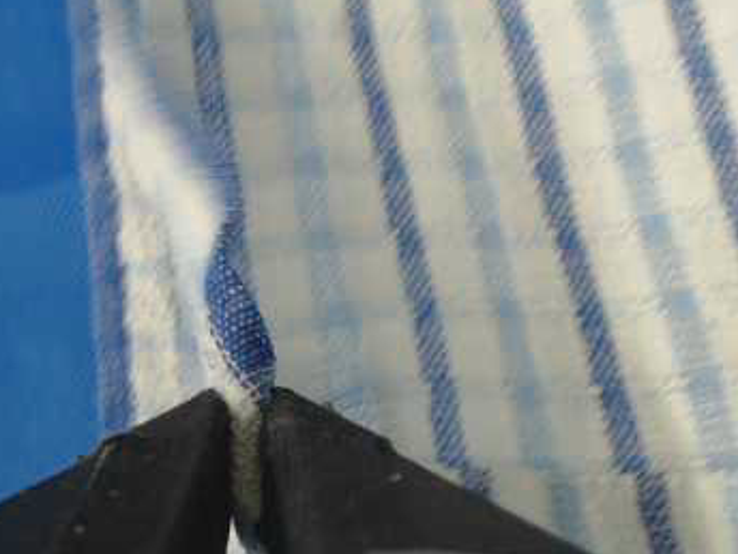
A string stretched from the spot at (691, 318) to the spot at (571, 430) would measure 0.026 meters.
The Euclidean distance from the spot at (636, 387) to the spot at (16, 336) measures 0.107 meters.
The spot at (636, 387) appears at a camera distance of 0.222 meters.
